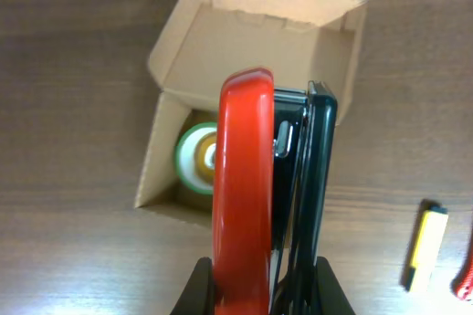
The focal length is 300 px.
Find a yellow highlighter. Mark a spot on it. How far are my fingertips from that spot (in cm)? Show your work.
Where the fingertips would meet: at (263, 272), depth ≈ 9.5 cm
Yellow highlighter: at (434, 222), depth ≈ 37.2 cm
Ahead = object depth - fingertip depth = 37.2 - 9.5 = 27.7 cm
Right of the fingertips ≈ 21.5 cm
Down from the fingertips ≈ 4.0 cm
Distance = sqrt(ahead^2 + right^2 + down^2) = sqrt(27.7^2 + 21.5^2 + 4.0^2) = 35.3 cm
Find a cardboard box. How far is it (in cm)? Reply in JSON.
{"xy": [216, 41], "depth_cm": 34.5}
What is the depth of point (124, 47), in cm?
43.8
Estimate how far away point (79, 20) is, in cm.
44.8
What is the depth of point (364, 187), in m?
0.40
